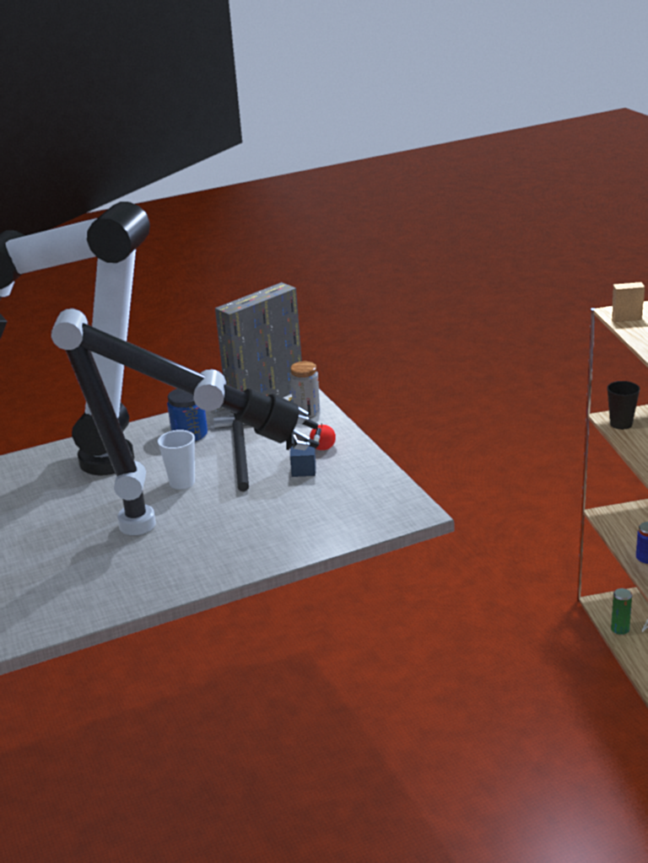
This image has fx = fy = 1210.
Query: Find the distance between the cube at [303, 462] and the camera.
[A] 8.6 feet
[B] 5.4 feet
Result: [A]
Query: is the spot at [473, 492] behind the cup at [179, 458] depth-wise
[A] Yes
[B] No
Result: [A]
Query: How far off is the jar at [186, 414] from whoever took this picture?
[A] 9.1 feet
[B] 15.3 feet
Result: [A]
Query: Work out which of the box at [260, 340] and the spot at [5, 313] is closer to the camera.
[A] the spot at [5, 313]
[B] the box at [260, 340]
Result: [B]
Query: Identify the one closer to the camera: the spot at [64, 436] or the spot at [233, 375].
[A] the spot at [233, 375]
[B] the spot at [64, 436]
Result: [A]
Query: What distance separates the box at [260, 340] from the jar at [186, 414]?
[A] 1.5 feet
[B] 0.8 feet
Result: [B]
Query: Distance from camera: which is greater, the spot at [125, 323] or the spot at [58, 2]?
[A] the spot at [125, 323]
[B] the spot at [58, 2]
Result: [B]
